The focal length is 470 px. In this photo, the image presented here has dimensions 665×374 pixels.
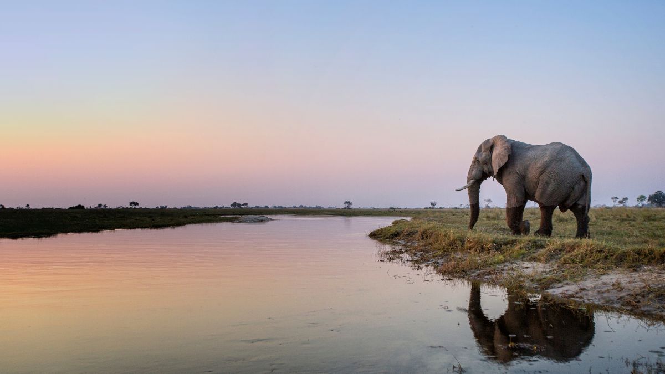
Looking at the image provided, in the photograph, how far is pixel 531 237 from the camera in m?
13.5

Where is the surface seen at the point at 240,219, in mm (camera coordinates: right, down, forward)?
(-11797, 4109, 60250)

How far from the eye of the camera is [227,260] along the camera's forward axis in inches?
644

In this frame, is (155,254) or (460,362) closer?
(460,362)

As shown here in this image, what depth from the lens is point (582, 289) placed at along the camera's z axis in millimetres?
9133

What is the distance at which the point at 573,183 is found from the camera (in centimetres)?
1541

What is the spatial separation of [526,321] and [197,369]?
5.04 metres

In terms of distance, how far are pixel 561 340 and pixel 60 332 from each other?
718 centimetres

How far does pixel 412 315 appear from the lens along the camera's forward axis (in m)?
8.09

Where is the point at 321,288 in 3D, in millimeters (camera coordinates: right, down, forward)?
(-255, 2292, 10594)

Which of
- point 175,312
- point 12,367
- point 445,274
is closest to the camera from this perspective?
point 12,367

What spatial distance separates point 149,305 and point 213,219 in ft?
173

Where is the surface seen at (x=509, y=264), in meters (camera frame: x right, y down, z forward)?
(4.53, 1.98, 12.09)

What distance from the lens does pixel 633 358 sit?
566 cm

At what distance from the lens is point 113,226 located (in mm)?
40000

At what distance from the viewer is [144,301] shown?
9156 mm

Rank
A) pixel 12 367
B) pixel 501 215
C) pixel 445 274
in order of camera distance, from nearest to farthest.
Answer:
pixel 12 367
pixel 445 274
pixel 501 215

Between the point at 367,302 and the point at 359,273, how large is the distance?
3917mm

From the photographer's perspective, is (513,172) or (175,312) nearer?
(175,312)

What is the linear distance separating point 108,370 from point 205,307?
130 inches

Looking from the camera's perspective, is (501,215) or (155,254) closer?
(155,254)

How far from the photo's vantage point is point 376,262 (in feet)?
50.8

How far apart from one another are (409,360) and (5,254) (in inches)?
729
